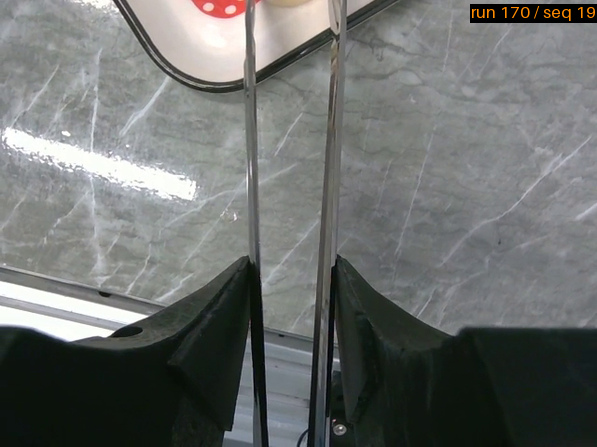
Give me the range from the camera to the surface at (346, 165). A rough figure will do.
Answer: 24 centimetres
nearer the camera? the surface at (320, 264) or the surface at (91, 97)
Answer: The surface at (91, 97)
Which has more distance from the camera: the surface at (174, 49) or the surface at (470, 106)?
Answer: The surface at (470, 106)
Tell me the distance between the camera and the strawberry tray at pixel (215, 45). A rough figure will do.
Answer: 21 centimetres
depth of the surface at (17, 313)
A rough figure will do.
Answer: 24 centimetres
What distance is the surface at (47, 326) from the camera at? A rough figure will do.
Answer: 25 centimetres
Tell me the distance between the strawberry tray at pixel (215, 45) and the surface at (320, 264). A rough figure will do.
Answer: 15 centimetres
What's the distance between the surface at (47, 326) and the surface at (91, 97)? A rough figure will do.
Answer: 16 centimetres
